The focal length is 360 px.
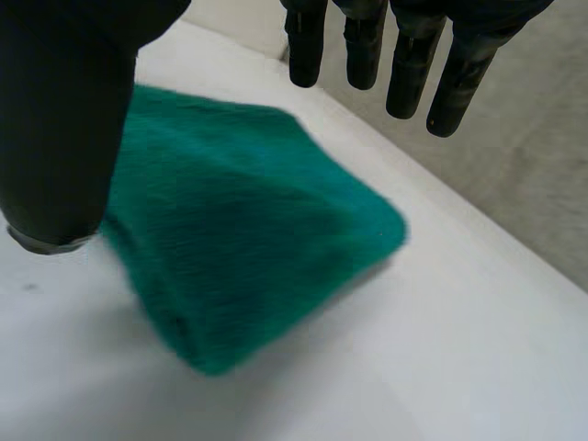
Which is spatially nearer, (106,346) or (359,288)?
(106,346)

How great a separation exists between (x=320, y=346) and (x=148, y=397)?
9.0 cm

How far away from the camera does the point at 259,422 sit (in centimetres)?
15.2

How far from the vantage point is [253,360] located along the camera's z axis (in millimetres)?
173

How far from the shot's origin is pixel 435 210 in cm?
50.2

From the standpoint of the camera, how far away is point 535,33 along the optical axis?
583 millimetres

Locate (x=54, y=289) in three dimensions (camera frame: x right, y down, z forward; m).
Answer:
(-0.104, 0.032, 0.158)

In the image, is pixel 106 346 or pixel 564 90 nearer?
pixel 106 346

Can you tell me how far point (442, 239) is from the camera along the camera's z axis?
1.375 ft

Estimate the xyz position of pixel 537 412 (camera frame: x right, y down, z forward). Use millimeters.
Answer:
(166, 131, 240)

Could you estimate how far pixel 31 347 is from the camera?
139mm

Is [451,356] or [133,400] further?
[451,356]

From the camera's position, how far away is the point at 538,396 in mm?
257

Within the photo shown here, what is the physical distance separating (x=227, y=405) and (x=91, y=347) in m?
0.061

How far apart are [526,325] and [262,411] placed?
301mm

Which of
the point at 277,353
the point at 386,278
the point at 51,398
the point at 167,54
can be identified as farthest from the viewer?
the point at 167,54

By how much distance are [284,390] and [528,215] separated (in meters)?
0.607

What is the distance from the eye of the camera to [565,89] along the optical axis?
0.563 meters

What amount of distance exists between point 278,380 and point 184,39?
0.590m

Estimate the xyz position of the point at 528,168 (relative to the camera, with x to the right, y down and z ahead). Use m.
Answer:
(0.400, -0.082, 0.604)

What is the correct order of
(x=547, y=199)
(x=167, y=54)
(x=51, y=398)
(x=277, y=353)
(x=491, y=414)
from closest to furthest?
(x=51, y=398)
(x=277, y=353)
(x=491, y=414)
(x=167, y=54)
(x=547, y=199)

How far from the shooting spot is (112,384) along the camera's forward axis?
140mm

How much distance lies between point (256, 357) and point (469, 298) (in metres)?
0.236
